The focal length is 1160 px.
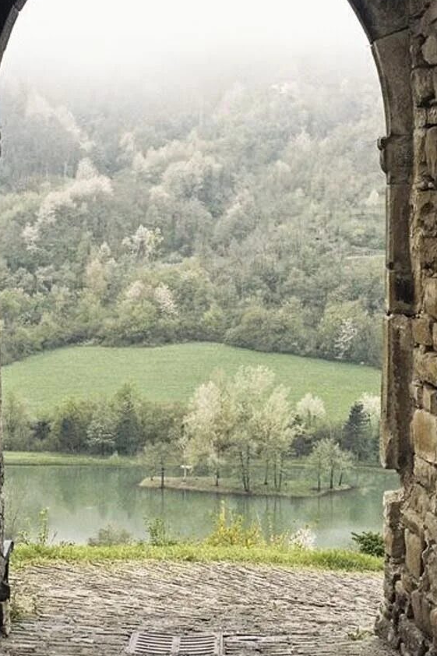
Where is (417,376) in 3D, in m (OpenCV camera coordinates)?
(0.93, 0.23, 5.43)

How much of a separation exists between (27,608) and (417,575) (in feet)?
8.54

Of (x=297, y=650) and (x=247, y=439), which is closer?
(x=297, y=650)

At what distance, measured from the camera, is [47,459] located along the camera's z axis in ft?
58.0

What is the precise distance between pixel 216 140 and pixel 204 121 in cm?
52

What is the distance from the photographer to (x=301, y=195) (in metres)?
20.8

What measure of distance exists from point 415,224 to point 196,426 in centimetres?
1281

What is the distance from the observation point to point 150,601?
24.4 feet

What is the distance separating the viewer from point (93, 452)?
1821 centimetres

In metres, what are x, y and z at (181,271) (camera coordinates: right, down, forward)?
(-0.62, -0.96, 19.77)

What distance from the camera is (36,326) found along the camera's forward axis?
19.0 m

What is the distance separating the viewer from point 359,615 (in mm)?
7066

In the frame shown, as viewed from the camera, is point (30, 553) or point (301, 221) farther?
point (301, 221)

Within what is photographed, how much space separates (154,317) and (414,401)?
544 inches

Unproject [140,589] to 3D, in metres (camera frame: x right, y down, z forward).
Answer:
(-0.52, 1.75, 7.82)

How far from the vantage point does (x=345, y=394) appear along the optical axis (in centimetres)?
1804

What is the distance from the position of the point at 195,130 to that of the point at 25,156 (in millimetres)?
3299

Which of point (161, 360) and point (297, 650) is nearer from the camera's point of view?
point (297, 650)

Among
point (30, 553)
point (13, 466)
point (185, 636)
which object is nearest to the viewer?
point (185, 636)

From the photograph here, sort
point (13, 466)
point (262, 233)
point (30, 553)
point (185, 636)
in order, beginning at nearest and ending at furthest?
point (185, 636)
point (30, 553)
point (13, 466)
point (262, 233)

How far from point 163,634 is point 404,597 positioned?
1463 millimetres

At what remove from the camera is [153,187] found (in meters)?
20.9

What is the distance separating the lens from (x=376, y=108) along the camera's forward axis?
21393mm
